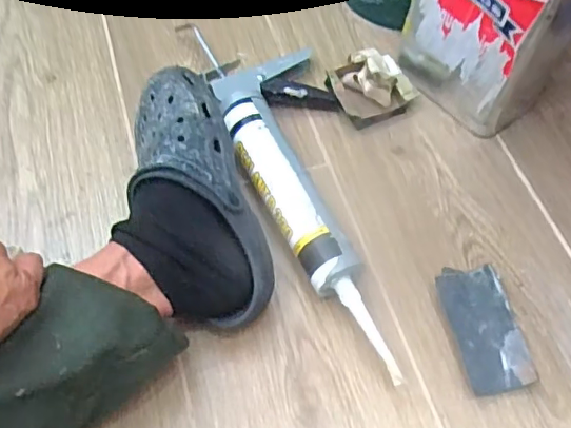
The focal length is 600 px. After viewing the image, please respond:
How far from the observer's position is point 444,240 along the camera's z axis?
0.61 m

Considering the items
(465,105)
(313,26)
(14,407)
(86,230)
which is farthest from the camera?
(313,26)

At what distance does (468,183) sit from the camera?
64.7 centimetres

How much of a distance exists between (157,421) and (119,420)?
1.24 inches

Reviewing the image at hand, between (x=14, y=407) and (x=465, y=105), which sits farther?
(x=465, y=105)

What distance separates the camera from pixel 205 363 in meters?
0.53

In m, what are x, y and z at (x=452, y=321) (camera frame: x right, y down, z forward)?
(0.153, 0.098, 0.551)

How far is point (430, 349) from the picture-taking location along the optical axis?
55.2cm

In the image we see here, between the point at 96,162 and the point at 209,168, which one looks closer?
the point at 209,168

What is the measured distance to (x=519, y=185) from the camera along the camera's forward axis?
0.65m

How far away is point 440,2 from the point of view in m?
0.62

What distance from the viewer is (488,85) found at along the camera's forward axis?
62.9 centimetres

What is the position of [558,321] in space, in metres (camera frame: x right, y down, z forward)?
(0.260, 0.102, 0.570)

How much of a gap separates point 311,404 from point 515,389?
0.18m

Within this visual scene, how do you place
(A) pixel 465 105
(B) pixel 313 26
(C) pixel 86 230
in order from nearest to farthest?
1. (C) pixel 86 230
2. (A) pixel 465 105
3. (B) pixel 313 26

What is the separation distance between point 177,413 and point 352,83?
41.0 cm

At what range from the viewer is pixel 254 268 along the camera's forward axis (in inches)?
20.35

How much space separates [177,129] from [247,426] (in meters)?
0.27

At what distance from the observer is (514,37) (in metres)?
0.57

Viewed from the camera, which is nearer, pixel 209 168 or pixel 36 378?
pixel 36 378

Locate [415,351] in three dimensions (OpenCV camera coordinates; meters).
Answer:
(0.120, 0.126, 0.551)

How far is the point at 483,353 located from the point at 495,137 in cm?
26.4

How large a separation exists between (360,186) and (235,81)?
18.0 cm
